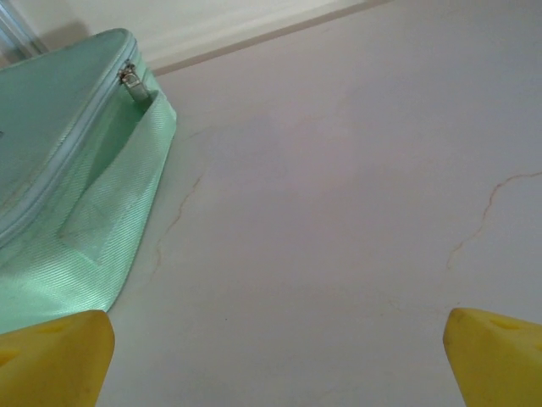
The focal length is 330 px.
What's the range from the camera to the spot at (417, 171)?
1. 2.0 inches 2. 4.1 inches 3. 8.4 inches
3. 8.4 inches
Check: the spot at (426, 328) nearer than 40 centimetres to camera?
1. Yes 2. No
1. Yes
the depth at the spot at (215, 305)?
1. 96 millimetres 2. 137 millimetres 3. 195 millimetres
3. 195 millimetres
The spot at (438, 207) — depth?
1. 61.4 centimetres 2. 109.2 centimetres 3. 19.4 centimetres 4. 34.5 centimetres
3. 19.4 centimetres
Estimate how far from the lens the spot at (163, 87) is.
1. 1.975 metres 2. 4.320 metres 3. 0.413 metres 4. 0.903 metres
3. 0.413 metres
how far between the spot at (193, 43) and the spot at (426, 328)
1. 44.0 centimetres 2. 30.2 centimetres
1. 44.0 centimetres
